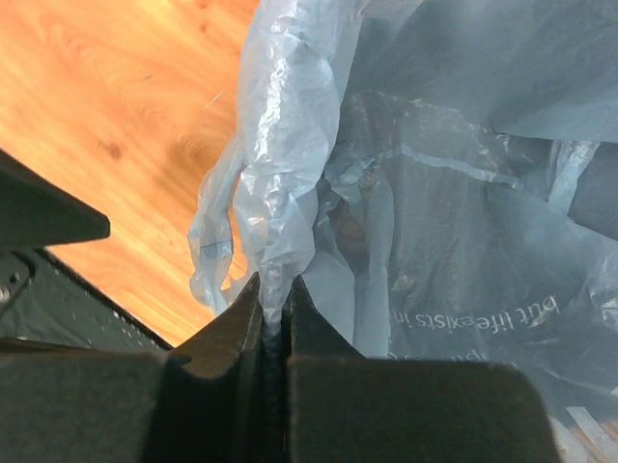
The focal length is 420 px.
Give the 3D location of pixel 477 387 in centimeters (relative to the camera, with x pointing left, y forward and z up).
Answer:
(-1.3, 3.2, -1.2)

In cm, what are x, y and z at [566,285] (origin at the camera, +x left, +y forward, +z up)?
(-19.2, 31.4, -4.0)

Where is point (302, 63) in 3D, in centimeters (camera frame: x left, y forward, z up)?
(0.2, 13.1, 5.4)

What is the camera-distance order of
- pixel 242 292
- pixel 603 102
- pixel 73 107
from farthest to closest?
pixel 73 107
pixel 603 102
pixel 242 292

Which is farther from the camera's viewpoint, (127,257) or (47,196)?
(127,257)

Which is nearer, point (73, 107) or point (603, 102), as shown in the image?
point (603, 102)

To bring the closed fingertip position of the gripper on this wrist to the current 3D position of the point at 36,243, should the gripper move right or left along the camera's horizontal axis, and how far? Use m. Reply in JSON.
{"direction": "left", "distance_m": 0.127}

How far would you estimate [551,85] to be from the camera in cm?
27.6

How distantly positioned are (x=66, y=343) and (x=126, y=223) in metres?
0.134

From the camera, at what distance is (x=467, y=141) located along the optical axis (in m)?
0.334

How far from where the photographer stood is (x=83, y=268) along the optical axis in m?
0.393

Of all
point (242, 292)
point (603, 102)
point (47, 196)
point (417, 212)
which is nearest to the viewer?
point (242, 292)

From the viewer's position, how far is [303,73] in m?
0.132

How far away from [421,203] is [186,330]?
0.253 metres

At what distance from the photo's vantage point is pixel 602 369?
0.933ft

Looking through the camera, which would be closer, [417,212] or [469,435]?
[469,435]

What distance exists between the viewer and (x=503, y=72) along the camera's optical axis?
10.74 inches

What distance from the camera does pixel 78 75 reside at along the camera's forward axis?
1.225ft

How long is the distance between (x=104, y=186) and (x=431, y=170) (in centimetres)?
29.6

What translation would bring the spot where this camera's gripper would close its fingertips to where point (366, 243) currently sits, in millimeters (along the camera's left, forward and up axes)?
(-55, 178, 9)

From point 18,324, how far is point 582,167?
512 millimetres

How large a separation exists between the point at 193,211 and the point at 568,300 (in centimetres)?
32.2

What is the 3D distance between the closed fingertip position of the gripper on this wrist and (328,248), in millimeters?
167

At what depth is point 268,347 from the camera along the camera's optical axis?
0.096 meters

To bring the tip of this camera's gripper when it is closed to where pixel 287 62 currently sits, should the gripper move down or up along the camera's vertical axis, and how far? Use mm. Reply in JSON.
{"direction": "up", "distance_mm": 71}

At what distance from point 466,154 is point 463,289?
0.109 meters

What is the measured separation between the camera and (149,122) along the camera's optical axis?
1.255 ft
